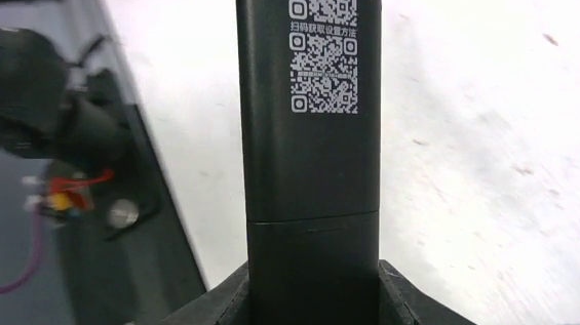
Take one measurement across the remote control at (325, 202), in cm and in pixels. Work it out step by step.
True size ≈ 3.7 cm
Edges: (246, 202), (379, 202)
Size in the image = 379 - 246 = 133 px
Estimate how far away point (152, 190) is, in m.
0.388
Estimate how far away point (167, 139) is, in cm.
40.9
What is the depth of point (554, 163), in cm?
29.2
